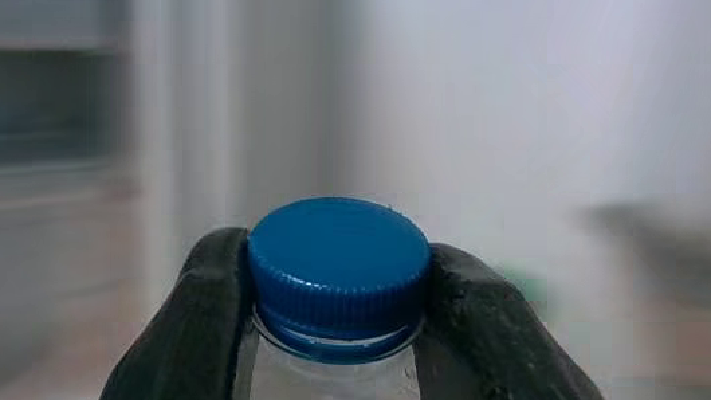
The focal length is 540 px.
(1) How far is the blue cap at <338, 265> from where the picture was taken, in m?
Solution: I'd estimate 0.079m.
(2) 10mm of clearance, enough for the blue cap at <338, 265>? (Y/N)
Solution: N
